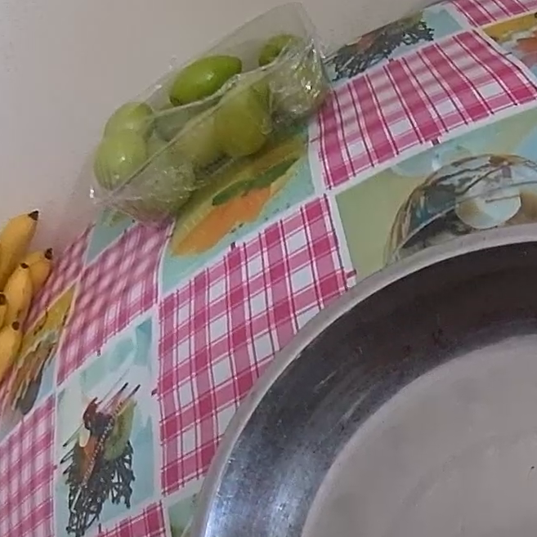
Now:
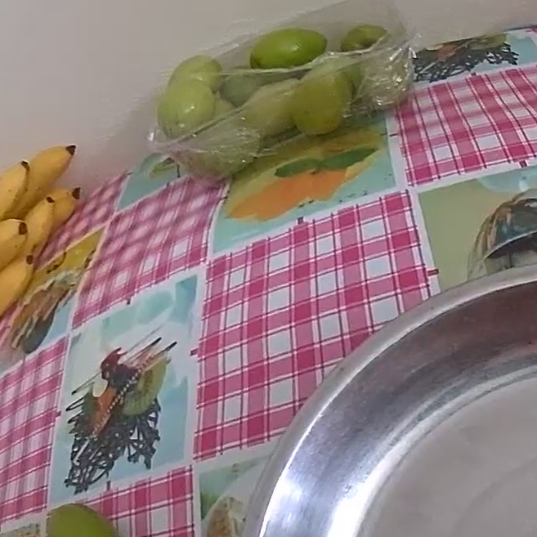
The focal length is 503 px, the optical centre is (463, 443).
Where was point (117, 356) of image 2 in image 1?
[95, 406]
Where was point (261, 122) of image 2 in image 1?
[187, 157]
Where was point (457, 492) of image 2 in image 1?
[385, 497]
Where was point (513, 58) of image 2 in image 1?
[429, 34]
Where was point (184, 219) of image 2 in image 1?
[139, 263]
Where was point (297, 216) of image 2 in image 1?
[229, 242]
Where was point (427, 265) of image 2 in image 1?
[346, 267]
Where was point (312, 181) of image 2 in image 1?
[242, 204]
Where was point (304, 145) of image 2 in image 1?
[237, 169]
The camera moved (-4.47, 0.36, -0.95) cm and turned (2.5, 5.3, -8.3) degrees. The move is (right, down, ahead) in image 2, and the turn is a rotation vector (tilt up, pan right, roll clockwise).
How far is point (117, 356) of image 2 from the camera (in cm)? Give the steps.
In image 1: (95, 406)
Lens distortion: too large to triangulate
Depth ≈ 24.3 cm
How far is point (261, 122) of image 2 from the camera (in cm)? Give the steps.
In image 1: (187, 157)
Lens distortion: too large to triangulate
Depth ≈ 24.7 cm
